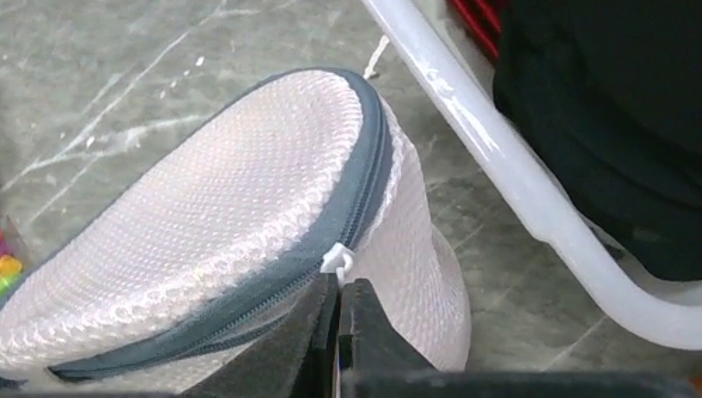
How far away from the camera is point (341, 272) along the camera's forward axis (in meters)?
0.152

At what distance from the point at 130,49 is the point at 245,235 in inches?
10.87

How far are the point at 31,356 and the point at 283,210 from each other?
72 millimetres

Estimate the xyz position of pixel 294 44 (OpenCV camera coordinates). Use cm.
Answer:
(-3.4, -9.4, 37.4)

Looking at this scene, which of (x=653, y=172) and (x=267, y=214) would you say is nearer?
(x=267, y=214)

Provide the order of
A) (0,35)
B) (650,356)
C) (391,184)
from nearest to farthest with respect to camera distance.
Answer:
(391,184), (650,356), (0,35)

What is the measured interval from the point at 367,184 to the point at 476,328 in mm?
160

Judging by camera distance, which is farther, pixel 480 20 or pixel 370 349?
pixel 480 20

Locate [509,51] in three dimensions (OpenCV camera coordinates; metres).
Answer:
(0.067, -0.062, 0.257)

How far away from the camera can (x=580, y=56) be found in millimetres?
242

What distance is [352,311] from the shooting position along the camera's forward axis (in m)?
0.114

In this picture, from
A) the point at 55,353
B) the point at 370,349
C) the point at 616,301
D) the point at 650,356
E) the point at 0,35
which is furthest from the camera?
the point at 0,35

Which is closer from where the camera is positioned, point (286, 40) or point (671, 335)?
point (671, 335)

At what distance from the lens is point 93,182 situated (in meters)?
0.365

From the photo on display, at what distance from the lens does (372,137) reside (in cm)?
18.0

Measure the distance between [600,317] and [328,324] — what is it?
0.743 feet

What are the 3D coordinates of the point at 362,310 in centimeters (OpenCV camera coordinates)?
(0.2, 2.1, 11.5)

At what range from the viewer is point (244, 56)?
1.237ft

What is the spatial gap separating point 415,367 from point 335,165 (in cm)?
9.4

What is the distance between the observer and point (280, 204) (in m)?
0.168

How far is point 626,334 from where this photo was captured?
11.42 inches

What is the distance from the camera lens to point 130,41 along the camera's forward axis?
1.294 feet

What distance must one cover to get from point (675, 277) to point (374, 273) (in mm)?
129
